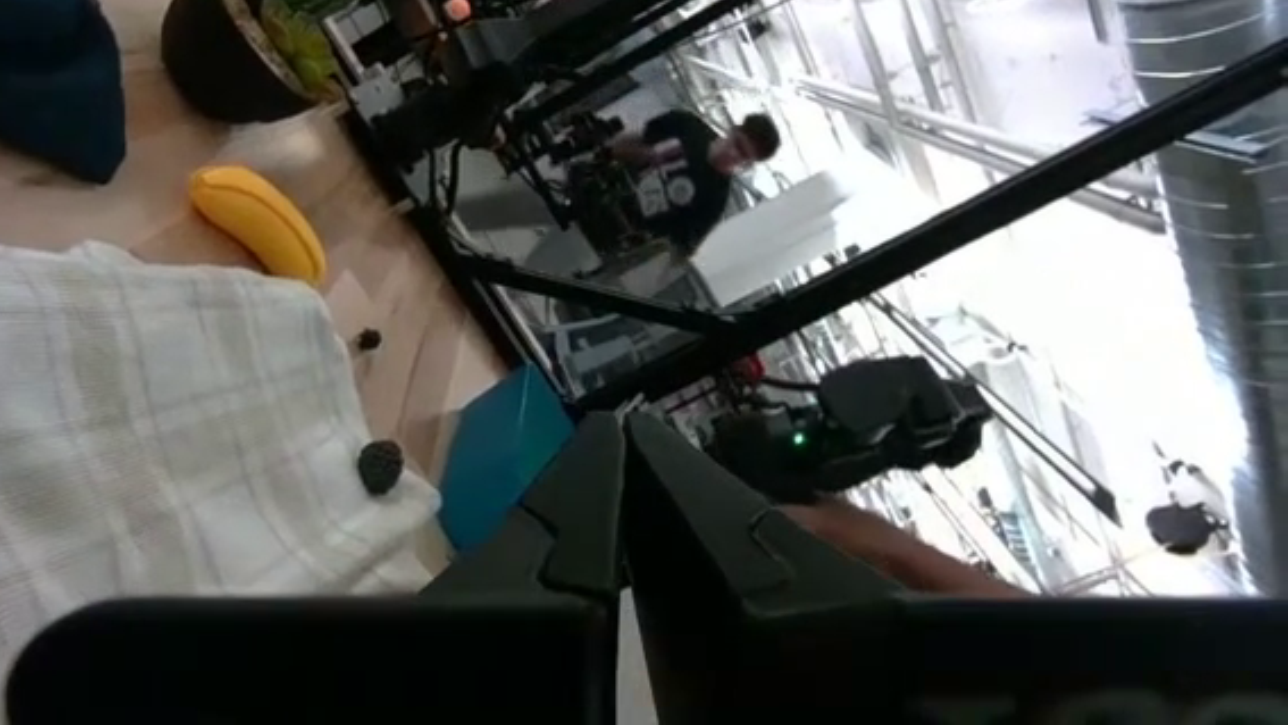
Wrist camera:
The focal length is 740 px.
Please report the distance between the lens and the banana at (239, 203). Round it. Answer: I'd estimate 40 centimeters.
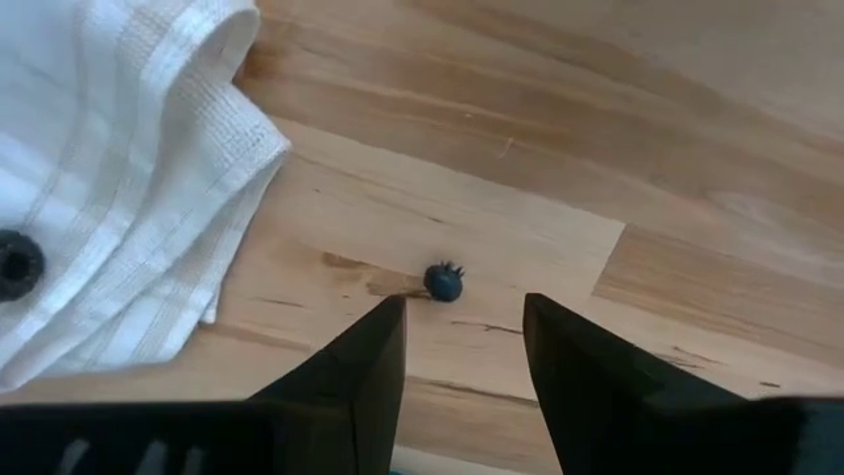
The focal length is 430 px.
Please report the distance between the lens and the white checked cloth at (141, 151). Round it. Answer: I'd estimate 12 centimeters.
